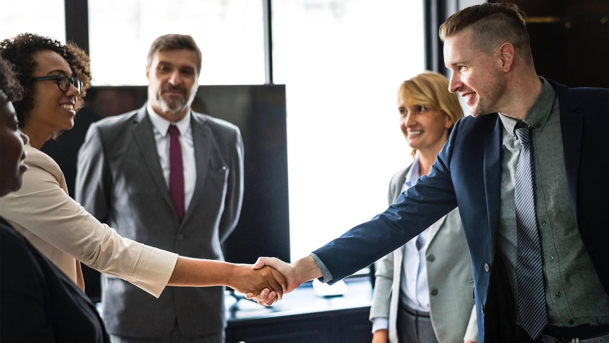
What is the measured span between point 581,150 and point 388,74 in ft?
7.94

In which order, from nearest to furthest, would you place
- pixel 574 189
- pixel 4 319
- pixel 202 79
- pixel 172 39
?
pixel 4 319 → pixel 574 189 → pixel 172 39 → pixel 202 79

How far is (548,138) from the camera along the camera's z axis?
68.7 inches

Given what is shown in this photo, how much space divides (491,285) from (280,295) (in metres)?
0.88

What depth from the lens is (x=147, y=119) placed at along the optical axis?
280 cm

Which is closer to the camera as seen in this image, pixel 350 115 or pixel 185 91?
pixel 185 91

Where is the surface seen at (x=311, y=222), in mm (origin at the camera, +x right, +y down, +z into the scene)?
(48, 360, 3688)

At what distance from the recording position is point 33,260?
1.09 meters

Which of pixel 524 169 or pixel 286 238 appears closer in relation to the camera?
pixel 524 169

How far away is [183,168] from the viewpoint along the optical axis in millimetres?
2762

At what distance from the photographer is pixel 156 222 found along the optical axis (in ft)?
8.57

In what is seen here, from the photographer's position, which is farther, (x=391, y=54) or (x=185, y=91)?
(x=391, y=54)

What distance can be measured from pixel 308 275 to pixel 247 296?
0.27m

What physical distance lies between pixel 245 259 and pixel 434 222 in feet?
4.46

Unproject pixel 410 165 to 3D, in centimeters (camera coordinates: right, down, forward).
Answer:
(53, -3, 259)

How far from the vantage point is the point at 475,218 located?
1.83 metres

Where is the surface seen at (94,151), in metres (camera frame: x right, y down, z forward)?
(-1.11, -0.10, 2.75)

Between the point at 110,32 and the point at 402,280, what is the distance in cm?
242

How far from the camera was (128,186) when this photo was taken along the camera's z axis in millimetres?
2631

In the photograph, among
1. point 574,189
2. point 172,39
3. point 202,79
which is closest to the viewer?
point 574,189

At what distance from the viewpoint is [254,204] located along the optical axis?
316 centimetres

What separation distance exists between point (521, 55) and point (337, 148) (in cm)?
200

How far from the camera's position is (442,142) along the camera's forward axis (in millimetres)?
2518
